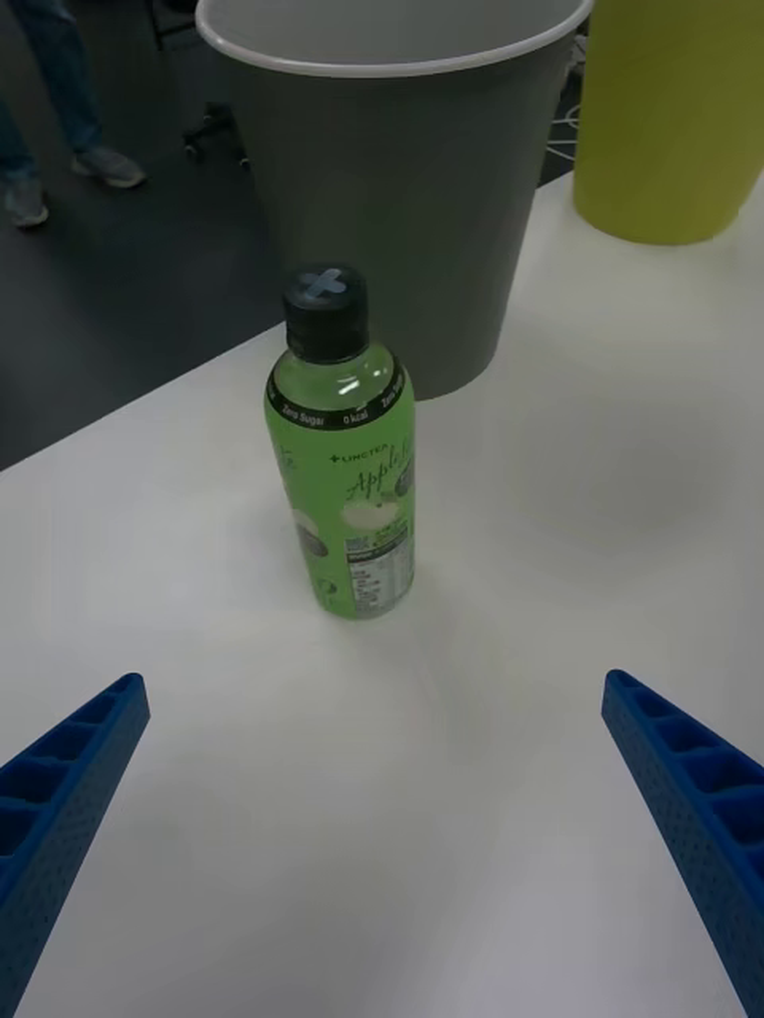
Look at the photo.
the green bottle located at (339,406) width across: 5.9 centimeters
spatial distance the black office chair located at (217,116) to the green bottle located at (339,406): 252.6 centimeters
